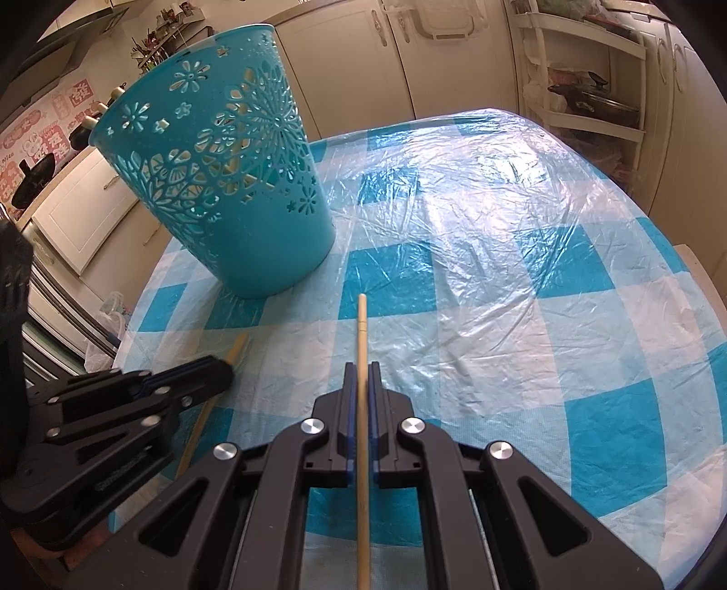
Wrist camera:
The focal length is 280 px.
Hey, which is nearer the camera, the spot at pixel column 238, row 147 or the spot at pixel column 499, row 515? The spot at pixel column 499, row 515.
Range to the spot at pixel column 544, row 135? 219 mm.
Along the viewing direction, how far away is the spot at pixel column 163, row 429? 79 mm.
